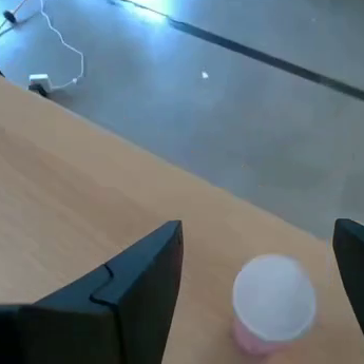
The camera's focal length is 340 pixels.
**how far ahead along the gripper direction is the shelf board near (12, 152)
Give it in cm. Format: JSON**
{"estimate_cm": 10}

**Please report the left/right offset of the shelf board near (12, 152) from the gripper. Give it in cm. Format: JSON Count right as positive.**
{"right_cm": -14}

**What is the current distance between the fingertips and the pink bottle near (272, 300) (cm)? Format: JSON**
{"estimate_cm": 2}

